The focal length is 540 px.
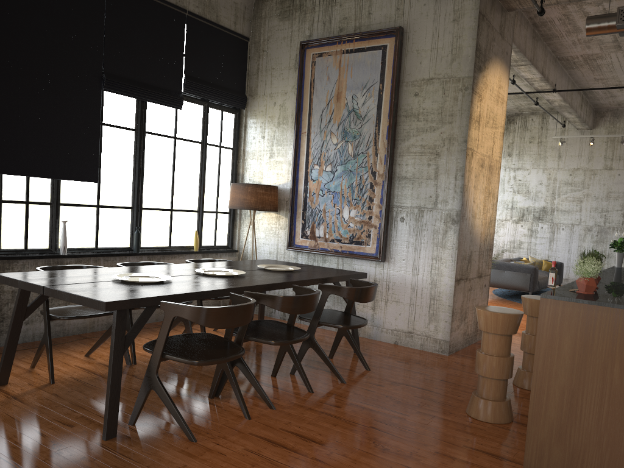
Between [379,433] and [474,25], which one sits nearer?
[379,433]

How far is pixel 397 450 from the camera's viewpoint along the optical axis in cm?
402

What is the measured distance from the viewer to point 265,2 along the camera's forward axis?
8.50m

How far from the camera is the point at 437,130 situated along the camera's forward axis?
272 inches

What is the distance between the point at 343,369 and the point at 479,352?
5.55 ft

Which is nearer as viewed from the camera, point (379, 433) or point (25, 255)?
point (379, 433)

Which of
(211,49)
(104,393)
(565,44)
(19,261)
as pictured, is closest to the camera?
(104,393)

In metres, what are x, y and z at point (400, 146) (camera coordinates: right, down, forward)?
(1.18, -1.40, 7.23)

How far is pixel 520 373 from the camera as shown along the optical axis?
19.0ft

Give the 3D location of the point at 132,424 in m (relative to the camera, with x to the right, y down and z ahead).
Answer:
(-1.37, 1.32, 4.12)

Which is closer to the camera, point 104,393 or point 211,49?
point 104,393

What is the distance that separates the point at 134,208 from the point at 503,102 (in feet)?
17.6

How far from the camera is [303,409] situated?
185 inches

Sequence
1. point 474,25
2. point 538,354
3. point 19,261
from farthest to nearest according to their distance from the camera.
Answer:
point 474,25 → point 19,261 → point 538,354

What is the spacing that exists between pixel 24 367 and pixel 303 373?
2.74 meters

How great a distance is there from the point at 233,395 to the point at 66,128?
377cm

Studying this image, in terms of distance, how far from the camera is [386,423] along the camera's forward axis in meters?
4.52

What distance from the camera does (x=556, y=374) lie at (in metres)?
3.73

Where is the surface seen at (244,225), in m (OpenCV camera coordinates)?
(-1.10, -0.42, 8.85)

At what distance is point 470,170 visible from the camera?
22.7 ft

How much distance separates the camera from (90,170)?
664cm

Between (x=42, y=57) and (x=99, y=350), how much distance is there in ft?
10.9

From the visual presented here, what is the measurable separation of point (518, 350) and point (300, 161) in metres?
4.13
